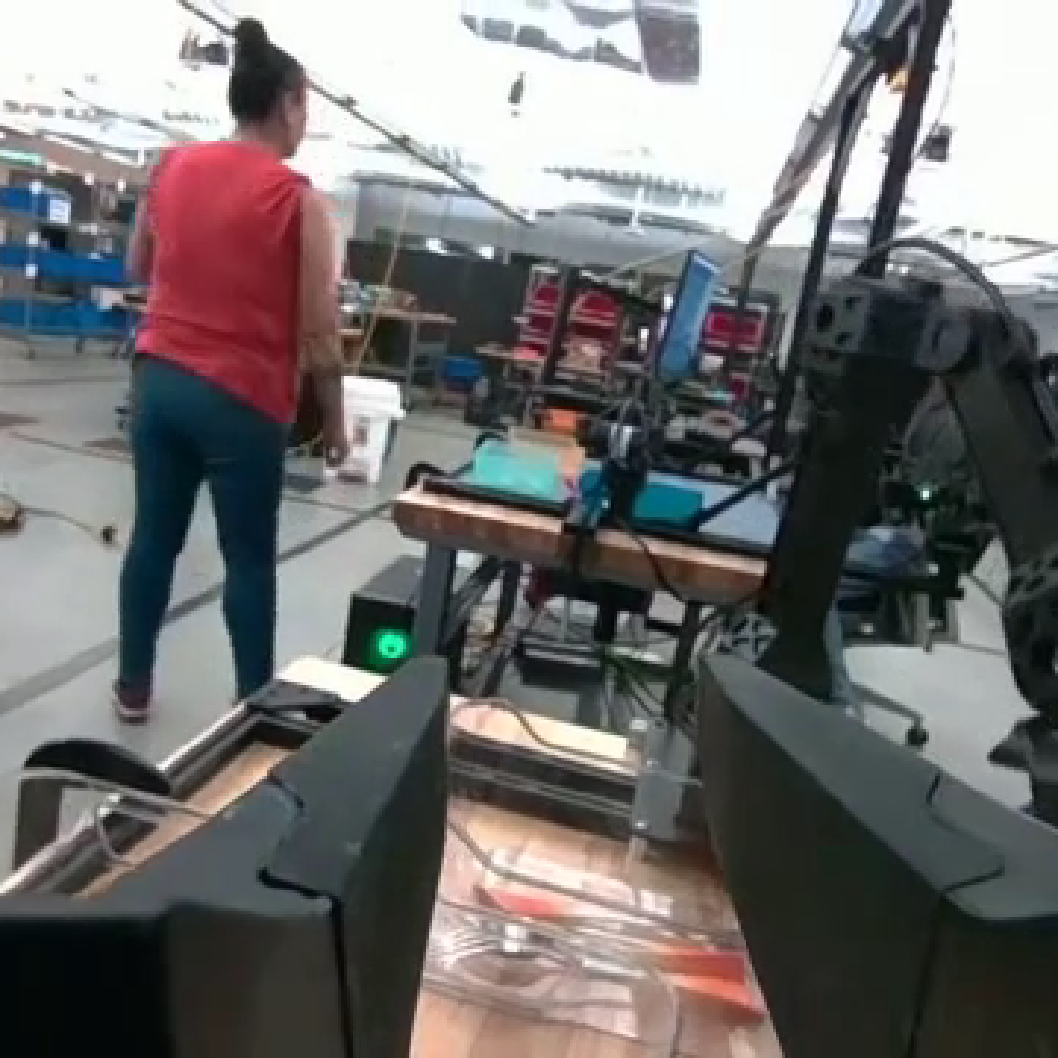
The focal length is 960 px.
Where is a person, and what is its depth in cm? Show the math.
Location: (224, 351)
Endpoints: (133, 367), (336, 377)
Span in pixels = √((336 - 133)² + (377 - 367)²) = 203 px
Actual span ≈ 47.3 cm
Distance from the camera = focal length × actual span / span in pixels = 960 × 47.3 / 203 = 223.7 cm
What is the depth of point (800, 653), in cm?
65.4
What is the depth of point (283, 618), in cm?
349.2
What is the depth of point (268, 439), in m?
2.290
